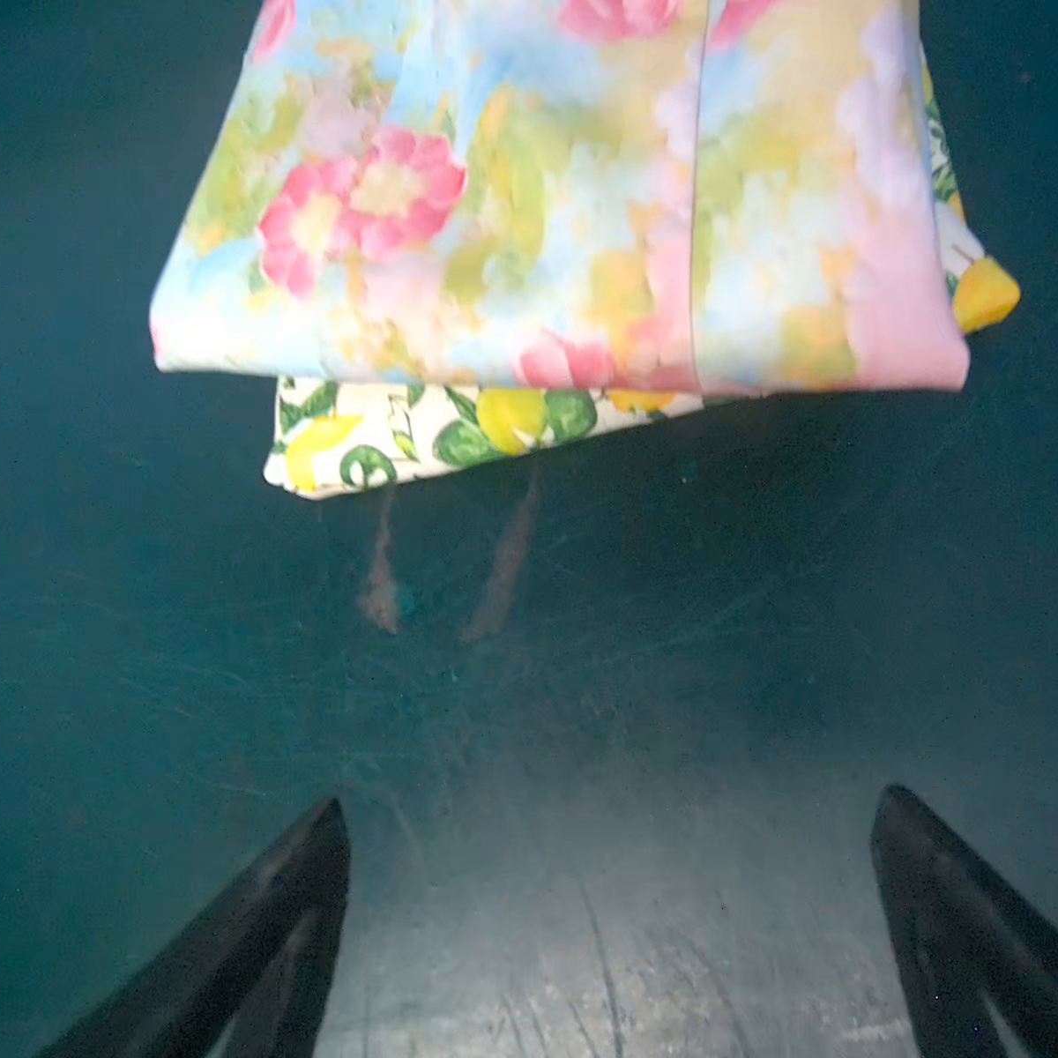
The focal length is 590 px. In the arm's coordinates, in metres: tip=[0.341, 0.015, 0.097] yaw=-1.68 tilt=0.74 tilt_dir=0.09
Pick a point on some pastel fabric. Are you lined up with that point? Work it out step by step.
Pastel fabric: pixel (508, 192)
Where the gripper would land if lowered straight down: (642, 747)
Gap right in the picture ≈ -0.025 m
Gap up in the picture ≈ 0.133 m
Picture right, in the arm's axes = (cos(yaw), sin(yaw)) = (cos(-1.68), sin(-1.68)) = (-0.109, -0.994)
Picture up, in the arm's axes = (-sin(yaw), cos(yaw)) = (0.994, -0.109)
Move = gap right × picture right + gap up × picture up = -0.025 × (-0.109, -0.994) + 0.133 × (0.994, -0.109) = (0.135, 0.010) m
Goal = tip + move = (0.341, 0.015) + (0.135, 0.010) = (0.476, 0.025) m
Length of the move = √(0.135² + 0.010²) = 0.135 m
Lined up (within 0.02 m)? 0.135 ≥ 0.02, so no
